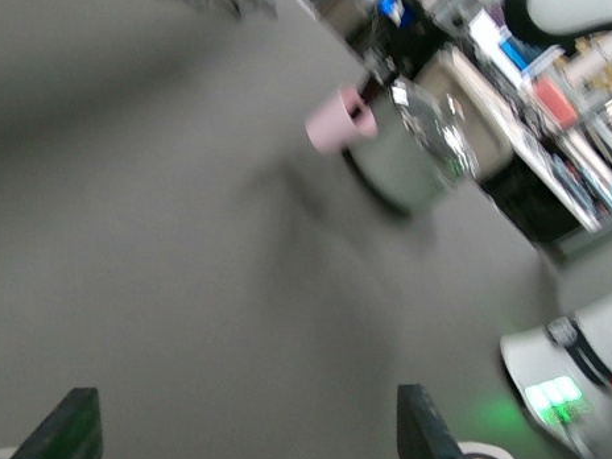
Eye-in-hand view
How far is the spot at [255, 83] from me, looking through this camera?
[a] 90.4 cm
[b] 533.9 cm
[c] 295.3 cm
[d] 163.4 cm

a

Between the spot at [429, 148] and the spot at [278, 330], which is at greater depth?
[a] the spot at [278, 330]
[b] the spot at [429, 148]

b

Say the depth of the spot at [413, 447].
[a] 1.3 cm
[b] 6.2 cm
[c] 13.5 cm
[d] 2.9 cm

c

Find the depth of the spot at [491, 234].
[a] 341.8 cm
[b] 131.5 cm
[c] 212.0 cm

b

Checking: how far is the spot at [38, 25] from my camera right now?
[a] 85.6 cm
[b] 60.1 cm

b

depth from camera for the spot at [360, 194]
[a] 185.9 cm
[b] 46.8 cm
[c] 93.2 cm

c

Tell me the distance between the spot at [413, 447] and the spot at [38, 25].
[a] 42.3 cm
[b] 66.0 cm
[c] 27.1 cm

b

